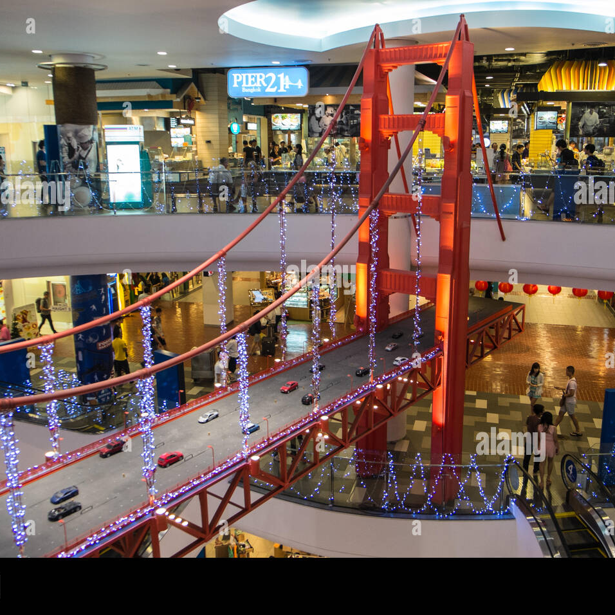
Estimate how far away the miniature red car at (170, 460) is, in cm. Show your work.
Endpoints: (157, 464), (182, 452)
True span ≈ 26.6 cm
Span in the image = √((182 − 157)² + (464 − 452)²) = 28 px
Focal length ≈ 650 px
Distance from the camera = focal length × true span ÷ span in the image = 650 × 26.6 ÷ 28 = 617.5 cm
